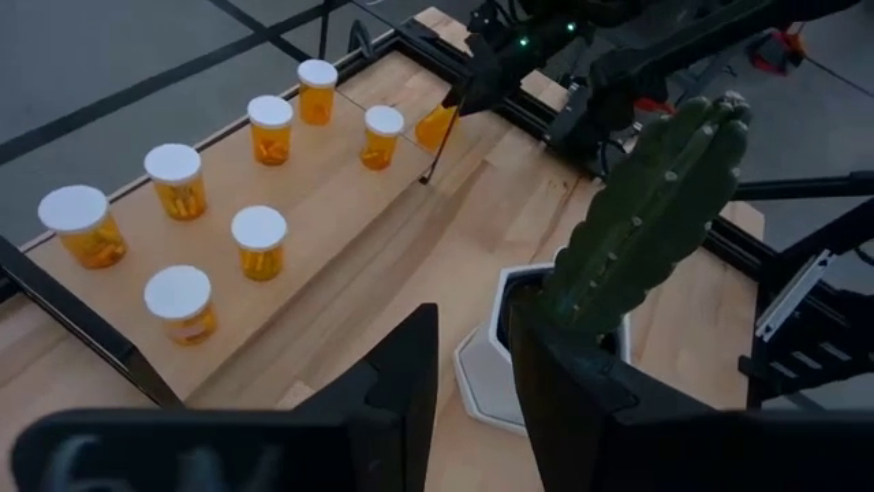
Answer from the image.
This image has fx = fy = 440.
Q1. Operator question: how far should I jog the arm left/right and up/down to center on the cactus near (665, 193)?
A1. 11.2 cm right; 0.3 cm up

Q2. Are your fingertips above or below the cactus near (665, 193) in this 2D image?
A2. Below

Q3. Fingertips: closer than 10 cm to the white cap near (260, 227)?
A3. Nope

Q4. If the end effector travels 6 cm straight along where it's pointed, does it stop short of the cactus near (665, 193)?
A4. Yep

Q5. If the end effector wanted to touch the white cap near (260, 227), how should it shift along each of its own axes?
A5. 16.8 cm left; 5.8 cm down; 27.1 cm forward

